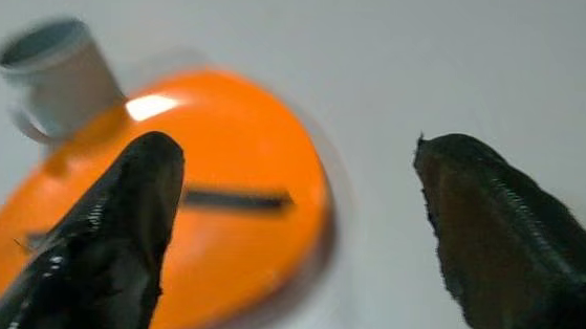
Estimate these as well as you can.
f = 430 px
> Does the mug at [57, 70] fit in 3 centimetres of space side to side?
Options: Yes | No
No
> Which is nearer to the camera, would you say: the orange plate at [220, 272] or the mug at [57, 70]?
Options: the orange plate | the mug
the orange plate
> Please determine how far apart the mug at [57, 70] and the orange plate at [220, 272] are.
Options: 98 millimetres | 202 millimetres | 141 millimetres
202 millimetres
